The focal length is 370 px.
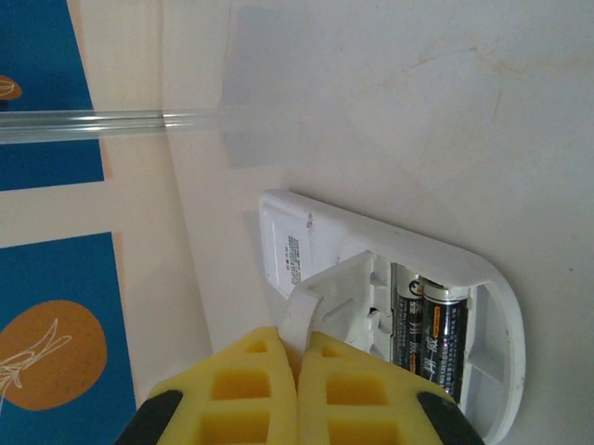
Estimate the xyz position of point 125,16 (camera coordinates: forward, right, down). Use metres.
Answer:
(0.557, -0.261, -0.318)

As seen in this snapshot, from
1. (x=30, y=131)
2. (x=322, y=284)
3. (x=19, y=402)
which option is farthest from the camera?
(x=30, y=131)

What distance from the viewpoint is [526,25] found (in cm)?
7.6

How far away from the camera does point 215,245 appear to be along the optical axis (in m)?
0.428

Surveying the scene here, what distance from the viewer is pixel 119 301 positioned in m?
0.629

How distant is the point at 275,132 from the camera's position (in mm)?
210

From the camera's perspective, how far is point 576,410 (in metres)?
0.078

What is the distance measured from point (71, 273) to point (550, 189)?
708mm

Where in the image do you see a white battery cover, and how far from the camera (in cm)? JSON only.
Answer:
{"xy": [336, 301], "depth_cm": 10.3}

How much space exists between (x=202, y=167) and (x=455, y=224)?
14.44 inches

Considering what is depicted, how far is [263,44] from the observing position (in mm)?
207

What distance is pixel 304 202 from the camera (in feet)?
0.534

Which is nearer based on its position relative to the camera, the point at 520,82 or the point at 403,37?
the point at 520,82

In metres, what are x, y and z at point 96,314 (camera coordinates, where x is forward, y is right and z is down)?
(0.610, -0.335, 0.156)

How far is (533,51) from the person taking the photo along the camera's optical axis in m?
0.075

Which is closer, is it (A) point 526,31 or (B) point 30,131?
(A) point 526,31

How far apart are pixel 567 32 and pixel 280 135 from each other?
0.148 m

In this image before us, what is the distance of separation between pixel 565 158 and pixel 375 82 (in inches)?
2.64
